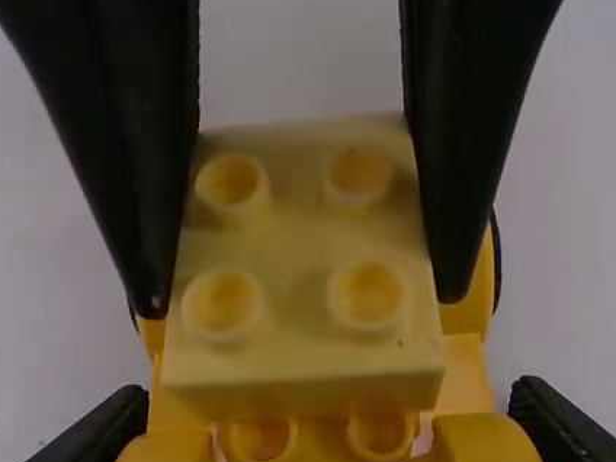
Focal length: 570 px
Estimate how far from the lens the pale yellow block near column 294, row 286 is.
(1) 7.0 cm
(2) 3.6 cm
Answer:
1
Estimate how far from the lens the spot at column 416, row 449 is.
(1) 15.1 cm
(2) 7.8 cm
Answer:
2
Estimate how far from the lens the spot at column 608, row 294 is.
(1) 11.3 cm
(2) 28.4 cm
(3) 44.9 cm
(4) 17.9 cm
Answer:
1
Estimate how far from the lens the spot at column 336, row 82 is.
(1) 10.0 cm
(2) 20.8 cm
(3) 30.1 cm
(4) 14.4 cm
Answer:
4
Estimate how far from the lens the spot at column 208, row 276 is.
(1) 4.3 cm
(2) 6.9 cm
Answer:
2
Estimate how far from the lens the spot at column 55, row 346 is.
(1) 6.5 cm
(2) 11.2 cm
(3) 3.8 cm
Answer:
2
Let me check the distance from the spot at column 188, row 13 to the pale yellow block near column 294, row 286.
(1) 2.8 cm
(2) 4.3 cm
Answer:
2
